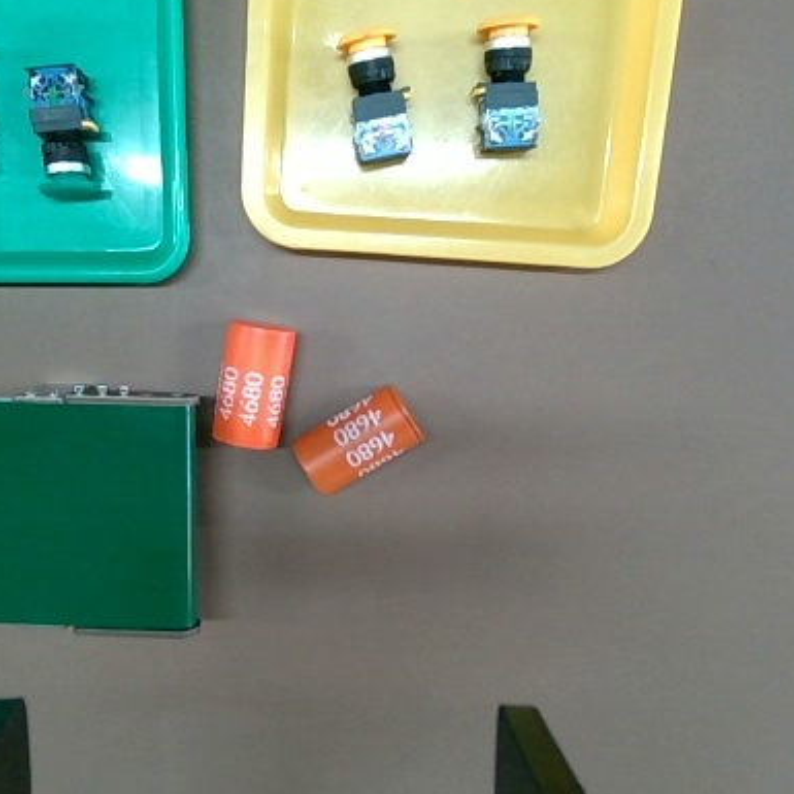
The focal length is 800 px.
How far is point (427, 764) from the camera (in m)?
0.62
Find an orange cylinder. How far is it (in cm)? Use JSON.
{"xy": [374, 429], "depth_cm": 53.4}
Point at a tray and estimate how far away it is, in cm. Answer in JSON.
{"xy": [568, 203], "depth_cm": 53.6}
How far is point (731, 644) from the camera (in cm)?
59.2
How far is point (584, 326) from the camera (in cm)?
55.0
